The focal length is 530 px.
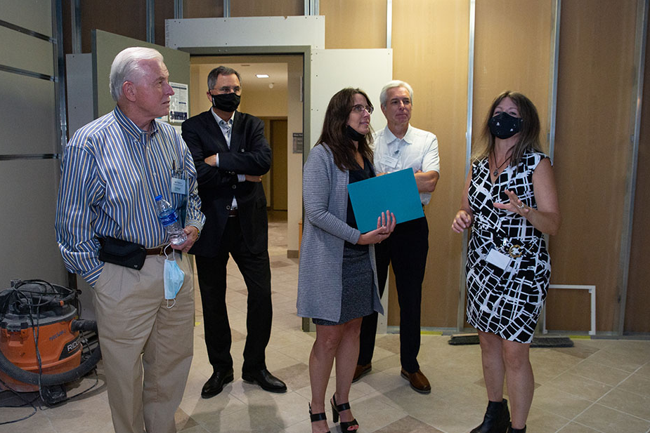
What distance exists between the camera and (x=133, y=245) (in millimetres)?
2045

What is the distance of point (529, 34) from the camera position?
4.00 m

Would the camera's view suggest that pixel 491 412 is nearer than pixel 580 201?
Yes

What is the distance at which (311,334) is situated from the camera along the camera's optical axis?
4.20 meters

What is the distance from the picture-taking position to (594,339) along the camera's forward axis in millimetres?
4115

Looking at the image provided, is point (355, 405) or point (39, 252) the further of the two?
point (39, 252)

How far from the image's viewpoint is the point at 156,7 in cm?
434

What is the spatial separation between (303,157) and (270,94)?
769 centimetres

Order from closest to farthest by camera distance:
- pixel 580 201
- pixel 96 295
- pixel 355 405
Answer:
pixel 96 295, pixel 355 405, pixel 580 201

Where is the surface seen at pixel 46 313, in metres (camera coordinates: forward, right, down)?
(3.10, -1.61, 0.56)

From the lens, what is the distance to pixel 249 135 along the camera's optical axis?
3.15 m

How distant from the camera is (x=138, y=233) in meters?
2.06

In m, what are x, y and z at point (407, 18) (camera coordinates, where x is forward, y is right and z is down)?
(4.09, 0.64, -1.52)

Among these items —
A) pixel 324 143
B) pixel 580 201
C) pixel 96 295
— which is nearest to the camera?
pixel 96 295

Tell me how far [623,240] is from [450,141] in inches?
60.1

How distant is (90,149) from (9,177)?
253cm

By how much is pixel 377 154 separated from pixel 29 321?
7.28ft

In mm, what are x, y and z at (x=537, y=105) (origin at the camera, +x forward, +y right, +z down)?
(4059, 1626, -847)

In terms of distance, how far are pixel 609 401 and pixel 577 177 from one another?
172cm

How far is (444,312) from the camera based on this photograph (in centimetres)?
426

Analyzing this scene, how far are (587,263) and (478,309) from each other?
2176mm

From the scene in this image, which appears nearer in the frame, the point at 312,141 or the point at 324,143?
the point at 324,143

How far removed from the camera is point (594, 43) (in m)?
3.97
